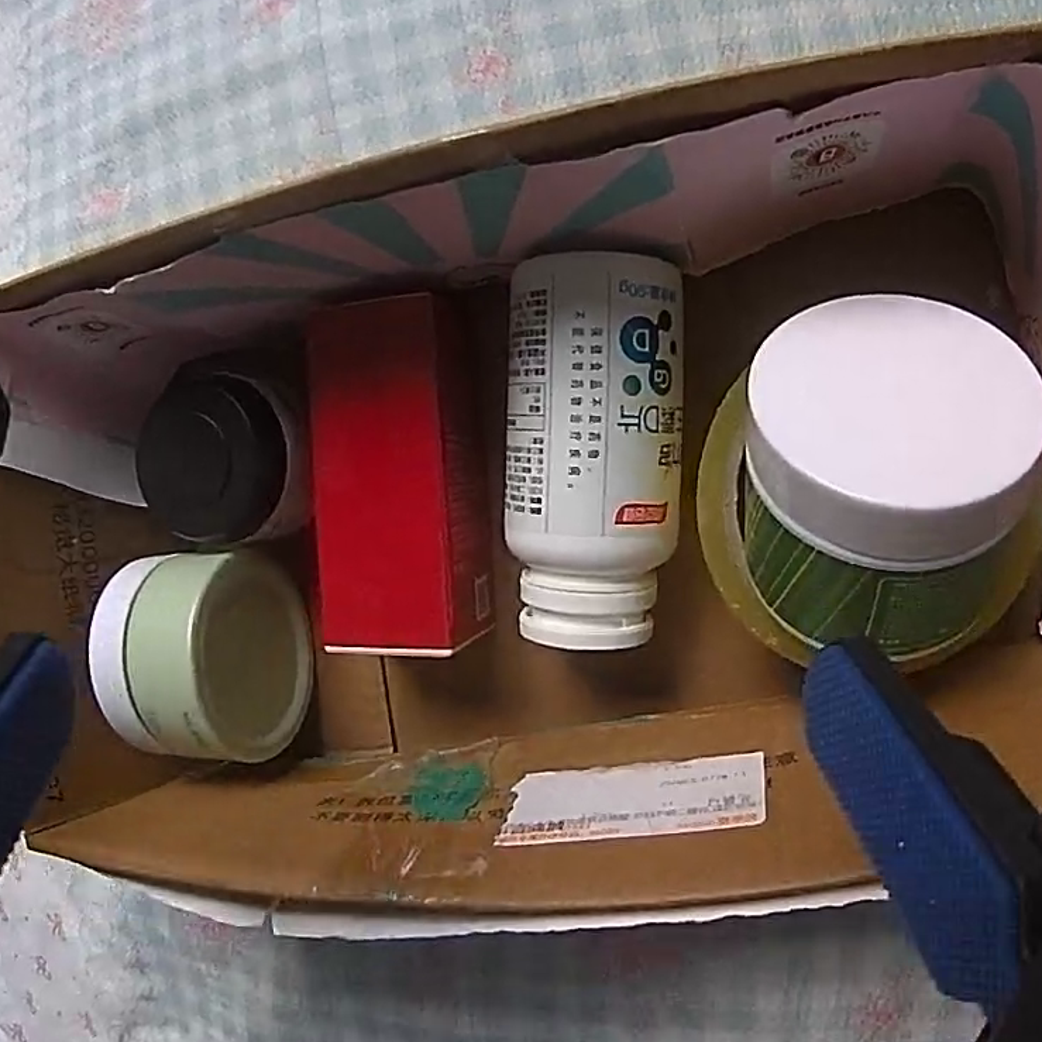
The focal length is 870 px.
Q: Robot gripper fingers open to 100 mm: is the white bottle too wide to fit between them?
A: no
Q: Compared with the white lid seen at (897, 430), is the white bottle further right or left in the photo?
A: left
Q: Which way, left or right, should the white bottle be dragged across the image to reach the cardboard box seen at (388, 805)?
A: left
